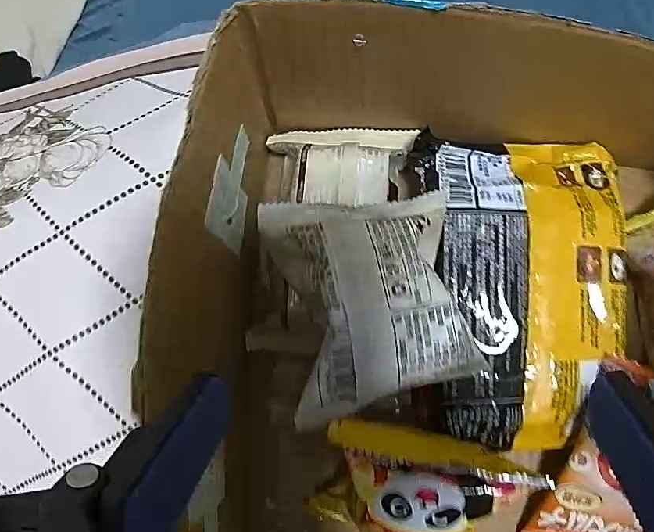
- depth from camera for pixel (x=273, y=149)
(Unit: millimetres) Answer in JSON.
- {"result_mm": 249}
- does pixel (x=421, y=74) sit closer to the lens than pixel (x=365, y=451) does
Answer in JSON.
- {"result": false}
- Report the depth value at pixel (x=612, y=425). (Unit: millimetres) Answer in JSON.
- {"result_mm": 87}
- How far off is pixel (x=582, y=145) from whoever took this picture, in millimetres? Answer in JSON.
- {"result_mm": 231}
- Quick check: how far is pixel (x=421, y=74) from pixel (x=375, y=463), in millimetres? Answer in JSON.
- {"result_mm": 163}
- So which is further, pixel (x=170, y=447) or pixel (x=375, y=463)? Answer in JSON.
- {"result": "pixel (x=375, y=463)"}
- What's the straight distance from pixel (x=273, y=149) over to pixel (x=170, y=447), in millimetres? Answer in JSON.
- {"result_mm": 188}
